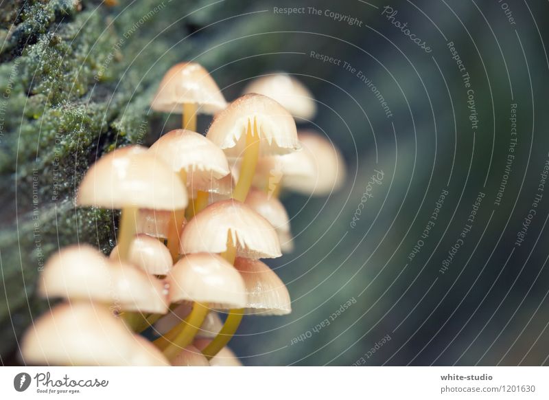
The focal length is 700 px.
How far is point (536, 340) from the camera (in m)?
0.138
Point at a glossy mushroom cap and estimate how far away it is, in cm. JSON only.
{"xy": [86, 339], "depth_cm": 8.9}
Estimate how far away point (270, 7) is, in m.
0.135
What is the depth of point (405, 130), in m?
0.146
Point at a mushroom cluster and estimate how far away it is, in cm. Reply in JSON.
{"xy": [186, 230], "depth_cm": 9.8}
